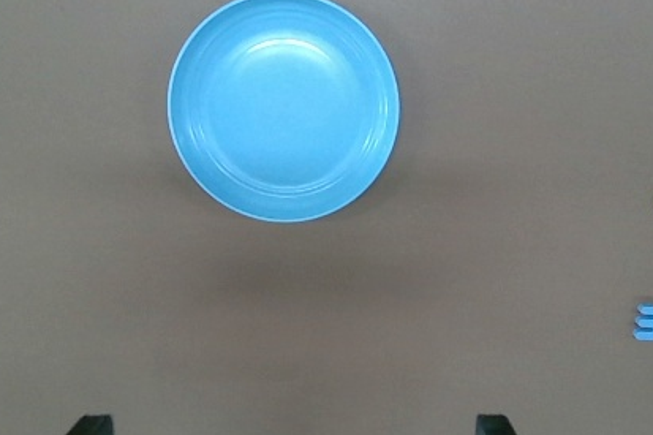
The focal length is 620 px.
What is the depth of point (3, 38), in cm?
52.8
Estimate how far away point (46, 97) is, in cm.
54.1
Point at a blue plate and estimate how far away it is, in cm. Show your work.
Position in the image: (283, 86)
Endpoints: (168, 105), (399, 105)
Size in the image = 399 - 168 = 231 px
Real size ≈ 19.7 cm
Distance = focal length × real size / size in the image = 620 × 19.7 / 231 = 52.9 cm
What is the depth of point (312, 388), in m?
0.620
